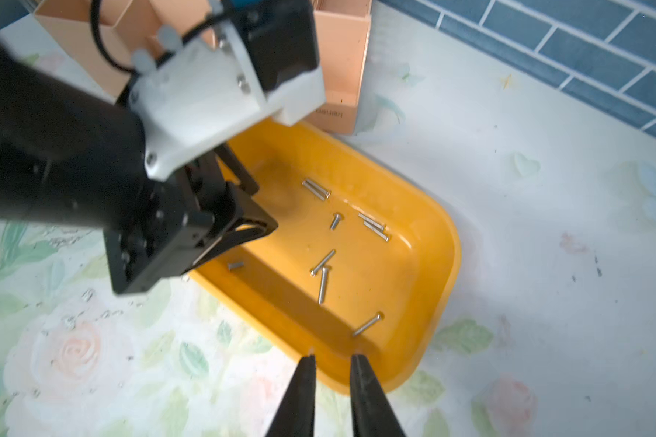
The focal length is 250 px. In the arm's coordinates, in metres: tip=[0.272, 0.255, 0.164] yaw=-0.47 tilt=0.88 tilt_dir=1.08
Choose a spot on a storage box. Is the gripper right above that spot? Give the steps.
Storage box: pixel (343, 20)
Spot straight below the gripper: (323, 351)
Error right in the picture ≈ 0.016 m
Error up in the picture ≈ 0.297 m
Picture right, in the arm's axes = (cos(yaw), sin(yaw)) = (cos(-0.47), sin(-0.47)) = (0.892, -0.453)
Picture up, in the arm's axes = (-sin(yaw), cos(yaw)) = (0.453, 0.892)
Move = error right × picture right + error up × picture up = 0.016 × (0.892, -0.453) + 0.297 × (0.453, 0.892) = (0.149, 0.258) m
Goal = tip + move = (0.272, 0.255) + (0.149, 0.258) = (0.421, 0.513) m
Distance to move = √(0.149² + 0.258²) = 0.298 m
Lined up (within 0.02 m)? 0.298 ≥ 0.02, so no
